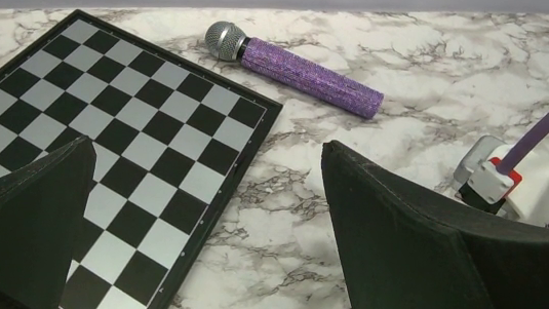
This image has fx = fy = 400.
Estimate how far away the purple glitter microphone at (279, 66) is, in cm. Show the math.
Real span ≈ 23.8 cm
Endpoints: (206, 32), (376, 111)
Apparent span = √((376 − 206)² + (111 − 32)²) = 187 px
Depth = focal length × real span / apparent span = 400 × 23.8 / 187 = 50.9 cm
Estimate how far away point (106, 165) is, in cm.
41.6
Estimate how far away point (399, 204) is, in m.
0.086
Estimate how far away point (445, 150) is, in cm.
49.8
